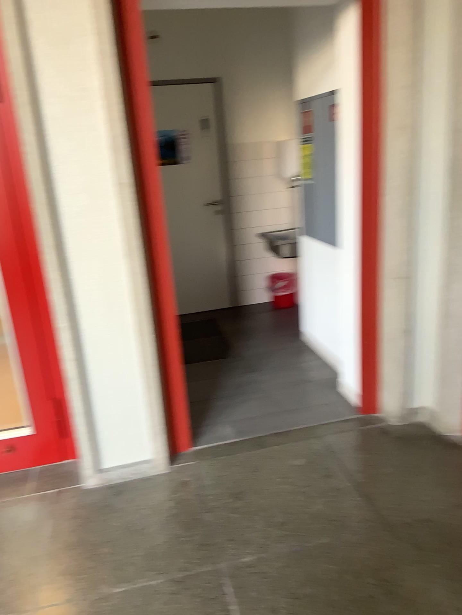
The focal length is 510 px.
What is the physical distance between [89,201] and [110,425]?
104 centimetres

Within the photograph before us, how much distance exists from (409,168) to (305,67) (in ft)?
4.82

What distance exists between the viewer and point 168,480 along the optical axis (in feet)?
7.92

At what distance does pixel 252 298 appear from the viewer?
4973 millimetres

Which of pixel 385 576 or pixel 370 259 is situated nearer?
pixel 385 576

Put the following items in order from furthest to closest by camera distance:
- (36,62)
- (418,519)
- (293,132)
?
(293,132), (418,519), (36,62)

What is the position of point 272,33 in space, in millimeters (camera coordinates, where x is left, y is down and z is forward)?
(-342, -2329, 4359)

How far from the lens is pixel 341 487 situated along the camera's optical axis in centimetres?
227

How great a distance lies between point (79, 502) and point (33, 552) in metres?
0.31

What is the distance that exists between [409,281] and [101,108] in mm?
1634

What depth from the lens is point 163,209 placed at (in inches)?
173

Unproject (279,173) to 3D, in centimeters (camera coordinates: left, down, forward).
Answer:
(-43, -122, 468)

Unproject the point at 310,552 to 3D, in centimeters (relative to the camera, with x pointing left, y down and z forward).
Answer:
(-30, 93, 192)

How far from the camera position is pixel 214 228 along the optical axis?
4.72 m

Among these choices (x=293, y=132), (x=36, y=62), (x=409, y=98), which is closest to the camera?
(x=36, y=62)

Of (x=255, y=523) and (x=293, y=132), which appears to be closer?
(x=255, y=523)

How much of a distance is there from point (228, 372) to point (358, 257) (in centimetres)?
132

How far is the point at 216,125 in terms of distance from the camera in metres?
4.47

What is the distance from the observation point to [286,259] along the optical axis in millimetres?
4871

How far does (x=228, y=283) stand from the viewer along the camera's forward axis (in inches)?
193

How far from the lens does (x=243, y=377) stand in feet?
11.3

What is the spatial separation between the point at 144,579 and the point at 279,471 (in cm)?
81

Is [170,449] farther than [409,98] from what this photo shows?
Yes
